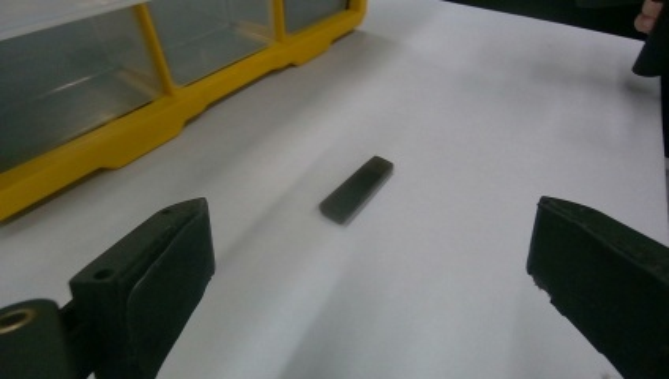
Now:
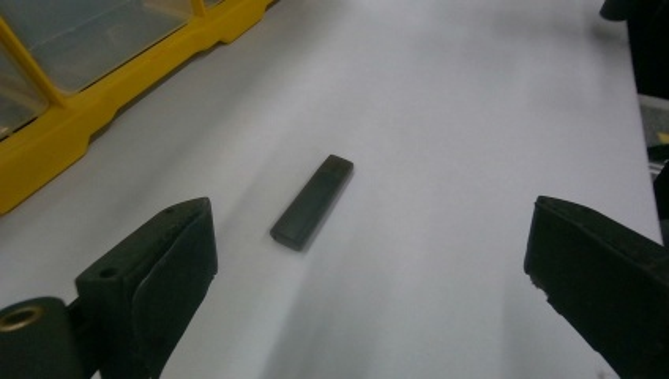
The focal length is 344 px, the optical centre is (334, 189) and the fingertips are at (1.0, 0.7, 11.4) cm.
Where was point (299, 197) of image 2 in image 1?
[346, 183]
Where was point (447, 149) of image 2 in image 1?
[476, 163]
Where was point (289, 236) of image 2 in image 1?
[334, 210]
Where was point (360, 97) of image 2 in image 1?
[405, 116]
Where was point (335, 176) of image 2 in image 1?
[377, 172]
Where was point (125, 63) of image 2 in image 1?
[220, 70]
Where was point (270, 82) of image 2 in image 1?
[329, 98]
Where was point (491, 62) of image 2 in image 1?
[525, 101]
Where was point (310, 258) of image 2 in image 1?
[349, 231]
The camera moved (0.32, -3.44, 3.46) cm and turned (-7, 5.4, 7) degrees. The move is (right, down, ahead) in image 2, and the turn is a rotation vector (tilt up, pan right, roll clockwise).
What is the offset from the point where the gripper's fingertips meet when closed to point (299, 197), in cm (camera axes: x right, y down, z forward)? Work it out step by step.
In image 1: (346, 183)
Lens distortion: small
Corrected for the turn = (346, 183) rotated by (7, -5.4, -7) degrees = (310, 141)
Shift in y = 141 - 197 = -56 px
Pixels from centre = 141 - 189 = -48 px
Depth = (focal length * move down - pixels from centre * move ahead) / shift = (344 * (-3.44) - (-48) * 3.46) / (-56) = (-1183.36 - (-166.08)) / (-56) = -1017.28 / (-56) = 18.2 cm
Right of the camera = (x - centre x) * depth / focal length = (299 - 334) * 18.2 / 344 = -1.9 cm
Down from the camera = (y - centre y) * depth / focal length = (197 - 189) * 18.2 / 344 = 0.4 cm
From the fingertips = (right, down, depth) - fingertips = (-1.9, 0.4, 18.2) - (1.0, 0.7, 11.4) = (-2.9, -0.3, 6.8) cm
If I closed now, would that point be between the fingertips? no
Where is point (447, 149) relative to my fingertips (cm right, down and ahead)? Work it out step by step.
In image 1: (476, 163)
Lens distortion: small
Corrected for the turn = (476, 163) rotated by (7, -5.4, -7) degrees = (435, 107)
Shift in y = 107 - 149 = -42 px
Pixels from centre = 107 - 189 = -82 px
Depth = (focal length * move down - pixels from centre * move ahead) / shift = (344 * (-3.44) - (-82) * 3.46) / (-42) = (-1183.36 - (-283.72)) / (-42) = -899.64 / (-42) = 21.4 cm
Right of the camera = (x - centre x) * depth / focal length = (447 - 334) * 21.4 / 344 = 7.0 cm
Down from the camera = (y - centre y) * depth / focal length = (149 - 189) * 21.4 / 344 = -2.5 cm
From the fingertips = (right, down, depth) - fingertips = (7.0, -2.5, 21.4) - (1.0, 0.7, 11.4) = (6.0, -3.2, 10.0) cm
If I closed now, would that point be between the fingertips? no
